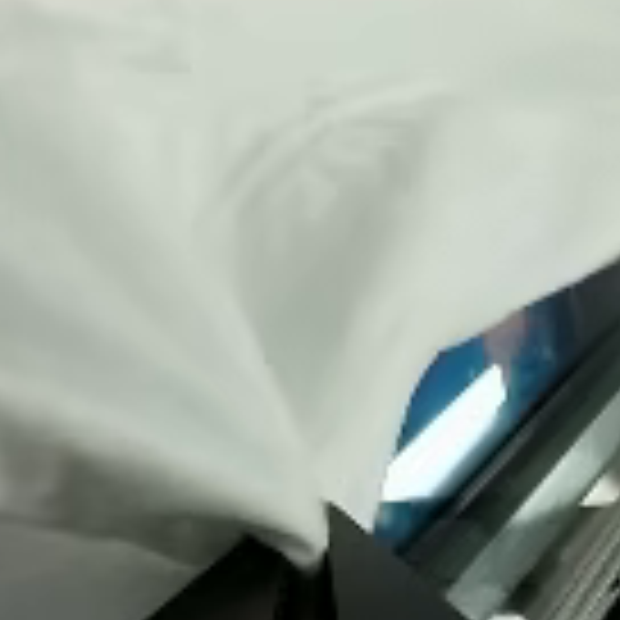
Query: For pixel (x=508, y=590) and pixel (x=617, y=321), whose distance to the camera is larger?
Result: Pixel (x=617, y=321).
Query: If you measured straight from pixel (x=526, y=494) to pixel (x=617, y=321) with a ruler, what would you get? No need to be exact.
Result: Around 0.19 metres.
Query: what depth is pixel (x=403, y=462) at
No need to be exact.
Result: Around 0.58 metres.
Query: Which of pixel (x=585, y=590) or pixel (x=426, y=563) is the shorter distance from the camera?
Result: Pixel (x=426, y=563).
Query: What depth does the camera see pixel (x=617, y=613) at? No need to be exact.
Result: Around 0.74 metres.
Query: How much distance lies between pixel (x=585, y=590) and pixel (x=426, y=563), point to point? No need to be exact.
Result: Around 0.18 metres.
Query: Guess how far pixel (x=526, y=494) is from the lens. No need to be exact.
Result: Around 0.66 metres.
